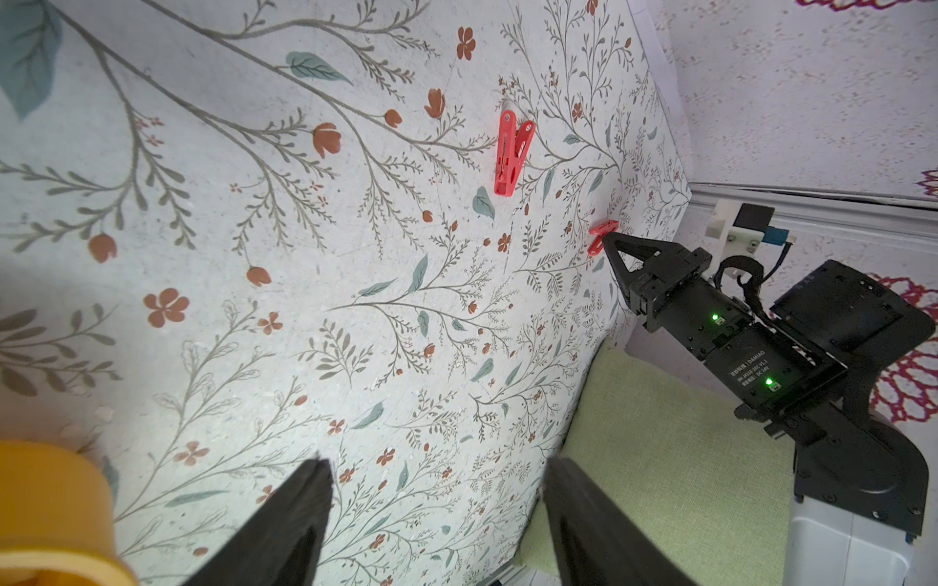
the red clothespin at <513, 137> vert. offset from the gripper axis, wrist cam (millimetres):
up by 73
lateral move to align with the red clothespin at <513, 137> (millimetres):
right by 51
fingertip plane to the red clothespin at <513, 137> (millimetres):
208
